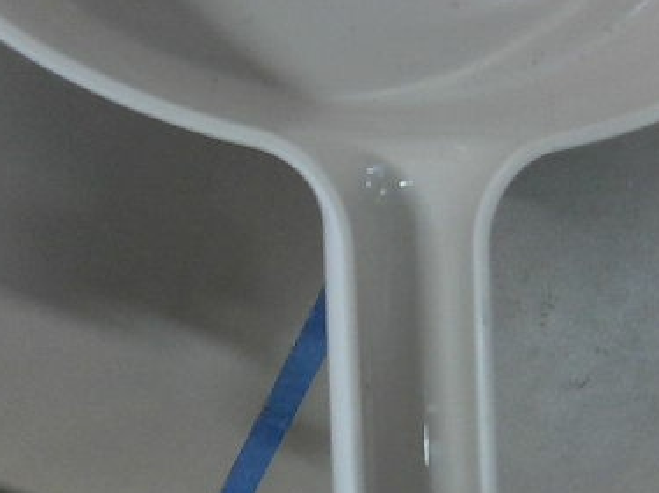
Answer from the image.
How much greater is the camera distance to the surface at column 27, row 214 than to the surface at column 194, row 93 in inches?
~1.5 inches
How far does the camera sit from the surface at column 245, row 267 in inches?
~9.2 inches
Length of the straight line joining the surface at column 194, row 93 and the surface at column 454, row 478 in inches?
~4.0 inches
